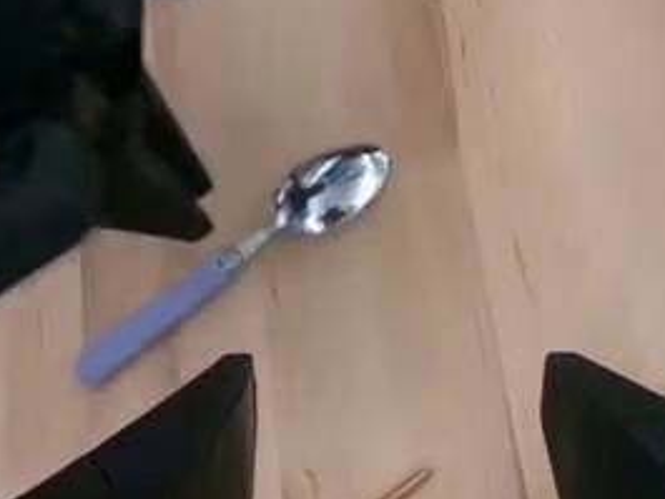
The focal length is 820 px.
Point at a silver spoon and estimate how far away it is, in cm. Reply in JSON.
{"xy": [332, 186], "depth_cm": 34.1}
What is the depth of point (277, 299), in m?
0.338
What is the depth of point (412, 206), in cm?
32.6
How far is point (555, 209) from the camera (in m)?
0.303
